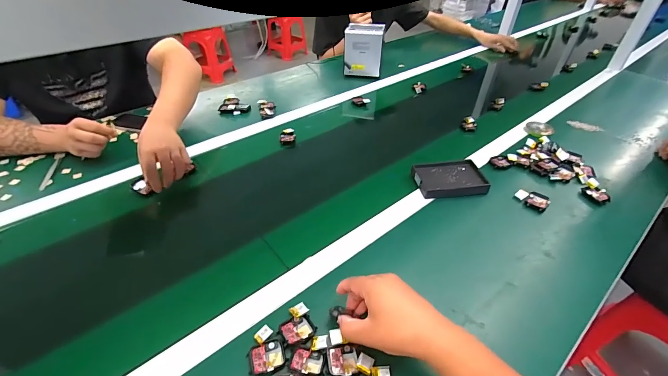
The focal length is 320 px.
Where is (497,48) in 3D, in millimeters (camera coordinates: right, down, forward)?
(696, -594, 1378)

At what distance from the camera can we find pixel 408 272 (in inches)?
20.97

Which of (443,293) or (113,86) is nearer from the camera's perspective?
(443,293)

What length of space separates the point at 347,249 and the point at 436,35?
139.6 centimetres

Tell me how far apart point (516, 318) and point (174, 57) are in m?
0.877

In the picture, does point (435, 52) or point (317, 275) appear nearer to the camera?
point (317, 275)

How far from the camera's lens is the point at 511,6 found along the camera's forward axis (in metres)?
1.367

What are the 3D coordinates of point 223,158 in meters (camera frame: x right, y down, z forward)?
(-0.258, -0.068, 0.759)

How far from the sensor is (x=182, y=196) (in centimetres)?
71.2

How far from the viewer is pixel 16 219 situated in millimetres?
580

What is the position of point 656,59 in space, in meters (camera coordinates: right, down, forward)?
(1.805, -0.721, 1.813)

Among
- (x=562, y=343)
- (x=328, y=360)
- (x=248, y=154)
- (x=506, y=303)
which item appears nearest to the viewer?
(x=328, y=360)

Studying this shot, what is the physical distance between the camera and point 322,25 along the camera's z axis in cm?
142.6

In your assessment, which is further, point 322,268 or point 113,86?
point 113,86

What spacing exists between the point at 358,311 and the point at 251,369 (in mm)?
154

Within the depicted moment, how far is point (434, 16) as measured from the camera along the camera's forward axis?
1.539 meters

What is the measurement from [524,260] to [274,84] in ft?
2.909

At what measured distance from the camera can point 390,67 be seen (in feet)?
5.356

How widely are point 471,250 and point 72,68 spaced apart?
3.418 feet

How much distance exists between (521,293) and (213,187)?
629 millimetres

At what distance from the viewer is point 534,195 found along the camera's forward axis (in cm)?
64.7

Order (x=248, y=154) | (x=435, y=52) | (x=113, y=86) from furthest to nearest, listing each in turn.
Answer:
(x=435, y=52)
(x=113, y=86)
(x=248, y=154)

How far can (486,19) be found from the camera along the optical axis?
1.702 meters
